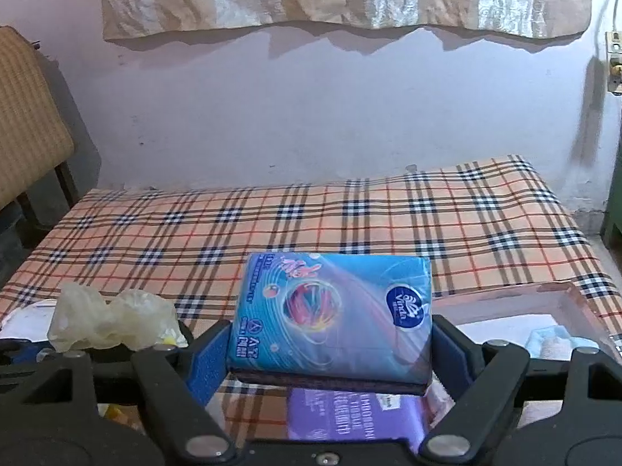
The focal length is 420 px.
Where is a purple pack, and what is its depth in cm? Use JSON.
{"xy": [353, 413], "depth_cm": 26.2}
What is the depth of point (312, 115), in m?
1.06
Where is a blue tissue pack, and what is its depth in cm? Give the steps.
Position in the image: (334, 313)
Opposite edges: (233, 318), (432, 326)
Apparent span = √((432 − 233)² + (326 − 318)²) = 199 px
Real span ≈ 6.4 cm
Distance from the camera = focal length × real span ÷ apparent span = 420 × 6.4 ÷ 199 = 13.5 cm
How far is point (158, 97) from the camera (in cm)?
107.2
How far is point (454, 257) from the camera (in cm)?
49.7
